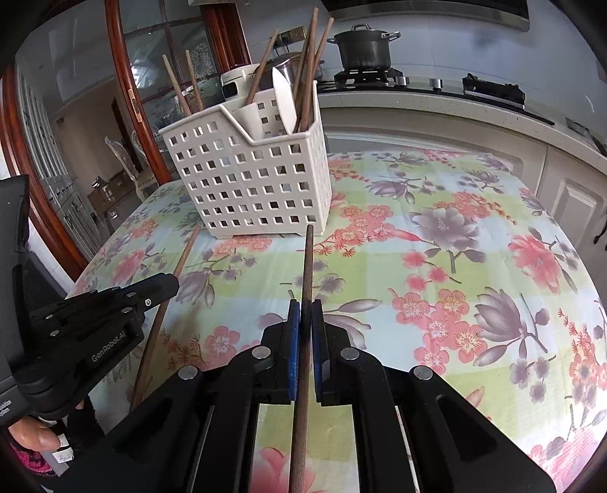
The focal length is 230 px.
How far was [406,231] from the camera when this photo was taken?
0.224 metres

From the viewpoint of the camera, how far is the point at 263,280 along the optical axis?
0.212 m

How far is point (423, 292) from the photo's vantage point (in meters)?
0.168

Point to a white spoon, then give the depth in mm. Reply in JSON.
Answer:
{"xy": [285, 101], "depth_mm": 148}

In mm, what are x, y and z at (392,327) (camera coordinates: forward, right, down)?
(153, 63, 55)

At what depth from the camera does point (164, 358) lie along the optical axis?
0.163 meters

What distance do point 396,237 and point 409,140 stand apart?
456mm

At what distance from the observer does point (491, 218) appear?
0.211 m

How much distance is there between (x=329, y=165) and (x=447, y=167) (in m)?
0.203

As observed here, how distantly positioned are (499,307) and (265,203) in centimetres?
23.3

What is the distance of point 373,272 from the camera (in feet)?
0.638

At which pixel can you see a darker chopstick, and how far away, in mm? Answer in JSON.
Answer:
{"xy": [306, 262], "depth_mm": 158}

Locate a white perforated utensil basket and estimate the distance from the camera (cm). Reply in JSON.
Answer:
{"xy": [250, 178], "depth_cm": 20.7}

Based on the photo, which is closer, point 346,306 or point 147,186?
point 346,306

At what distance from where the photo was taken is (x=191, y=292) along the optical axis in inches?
8.55

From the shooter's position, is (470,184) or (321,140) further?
(470,184)

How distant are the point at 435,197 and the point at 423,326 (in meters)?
0.185

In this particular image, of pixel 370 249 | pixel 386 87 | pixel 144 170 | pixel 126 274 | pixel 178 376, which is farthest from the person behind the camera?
pixel 144 170

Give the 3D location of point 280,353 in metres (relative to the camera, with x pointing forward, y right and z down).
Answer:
(0.080, -0.009, 0.038)

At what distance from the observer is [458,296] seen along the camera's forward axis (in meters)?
0.156
